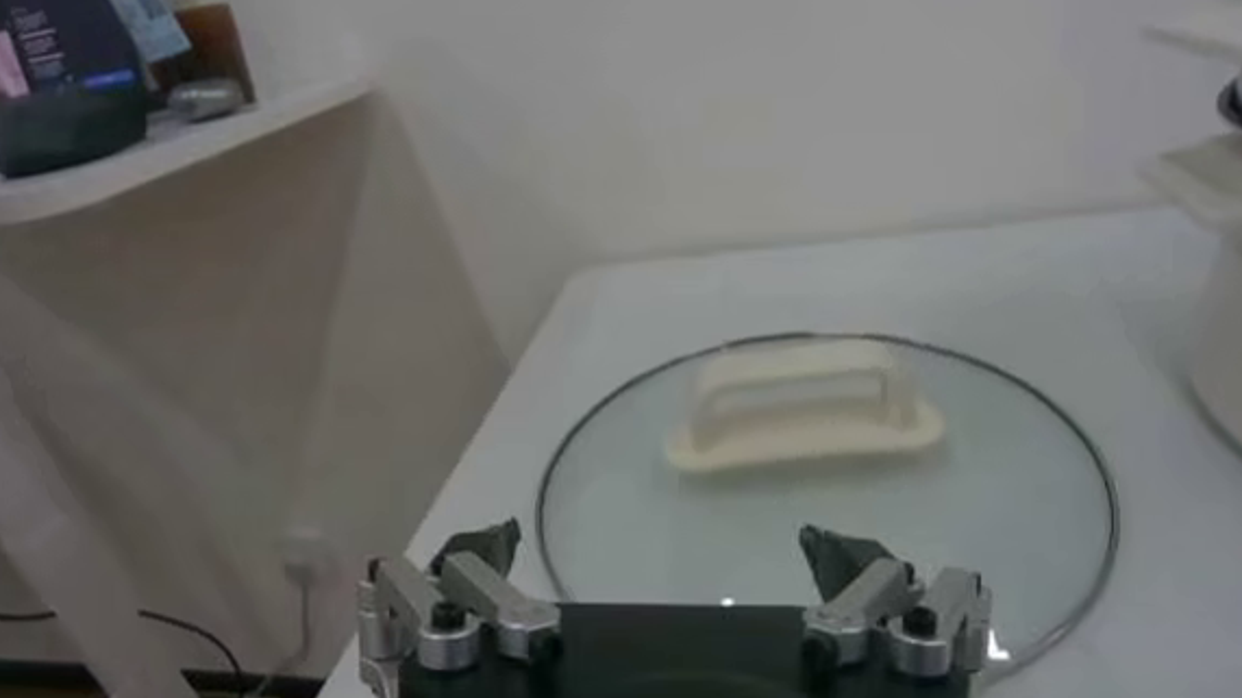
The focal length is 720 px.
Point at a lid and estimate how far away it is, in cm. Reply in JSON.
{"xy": [992, 505], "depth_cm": 33.5}
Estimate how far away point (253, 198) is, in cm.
73.5
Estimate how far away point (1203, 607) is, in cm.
27.1
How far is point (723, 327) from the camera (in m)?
0.53
